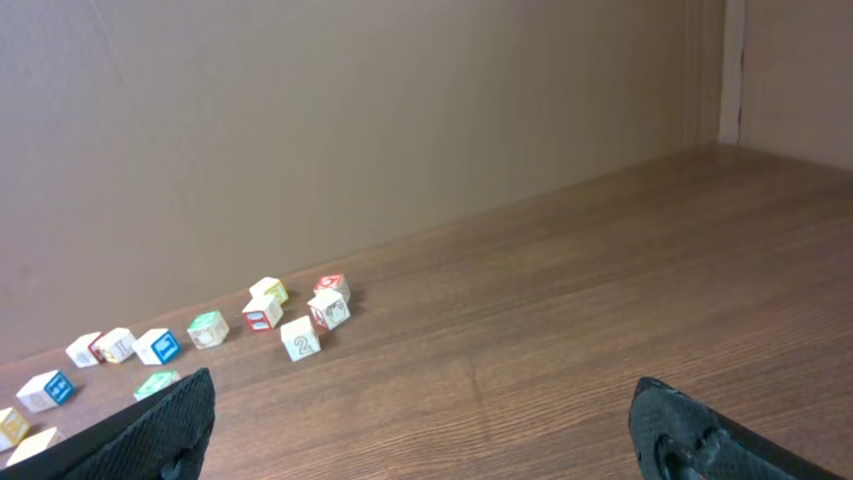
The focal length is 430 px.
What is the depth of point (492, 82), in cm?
56.9
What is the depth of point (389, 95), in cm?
55.5
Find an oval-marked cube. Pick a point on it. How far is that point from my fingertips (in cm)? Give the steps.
Where the fingertips would meet: at (421, 397), depth ≈ 9.5 cm
Oval-marked cube: at (155, 347), depth ≈ 49.4 cm
Ahead = object depth - fingertip depth = 49.4 - 9.5 = 39.9 cm
Right of the fingertips ≈ -30.7 cm
Down from the fingertips ≈ 9.0 cm
Distance = sqrt(ahead^2 + right^2 + down^2) = sqrt(39.9^2 + (-30.7)^2 + 9.0^2) = 51.1 cm
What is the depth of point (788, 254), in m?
0.39
